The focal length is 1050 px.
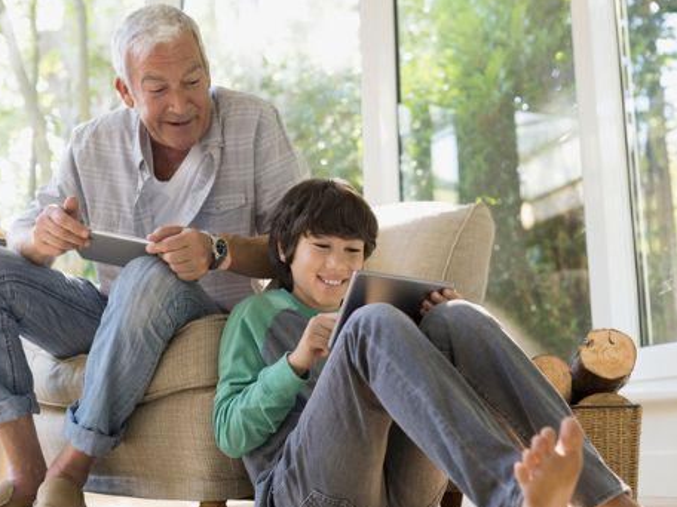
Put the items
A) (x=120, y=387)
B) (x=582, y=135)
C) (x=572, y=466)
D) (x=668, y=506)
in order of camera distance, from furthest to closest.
1. (x=582, y=135)
2. (x=668, y=506)
3. (x=120, y=387)
4. (x=572, y=466)

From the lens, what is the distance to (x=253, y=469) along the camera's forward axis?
1710 mm

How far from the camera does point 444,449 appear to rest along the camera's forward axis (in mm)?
1269

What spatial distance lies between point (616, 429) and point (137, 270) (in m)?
1.13

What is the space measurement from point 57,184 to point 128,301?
52cm

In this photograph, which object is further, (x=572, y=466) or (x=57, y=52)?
(x=57, y=52)

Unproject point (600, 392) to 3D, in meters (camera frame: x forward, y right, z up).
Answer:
(2.42, 0.60, -0.32)

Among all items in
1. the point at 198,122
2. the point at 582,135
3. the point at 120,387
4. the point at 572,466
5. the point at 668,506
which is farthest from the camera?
the point at 582,135

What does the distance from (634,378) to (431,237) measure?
4.31 ft

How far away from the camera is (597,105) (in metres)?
3.43

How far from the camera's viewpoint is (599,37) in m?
3.46

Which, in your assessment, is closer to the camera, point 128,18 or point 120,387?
point 120,387

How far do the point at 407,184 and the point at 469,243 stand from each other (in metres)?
1.76

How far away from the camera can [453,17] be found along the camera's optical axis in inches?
154

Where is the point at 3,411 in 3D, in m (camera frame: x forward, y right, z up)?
(1.98, -0.63, -0.30)

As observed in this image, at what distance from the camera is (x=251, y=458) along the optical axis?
5.62ft

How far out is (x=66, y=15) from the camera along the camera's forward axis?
158 inches

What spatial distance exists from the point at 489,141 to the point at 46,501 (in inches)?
93.0

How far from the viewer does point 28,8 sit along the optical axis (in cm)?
401

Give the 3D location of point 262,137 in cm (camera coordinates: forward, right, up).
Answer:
(220, -16, 24)

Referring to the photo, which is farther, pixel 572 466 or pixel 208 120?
pixel 208 120

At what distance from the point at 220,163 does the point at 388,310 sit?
2.93ft

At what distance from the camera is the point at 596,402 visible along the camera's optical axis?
7.78 ft
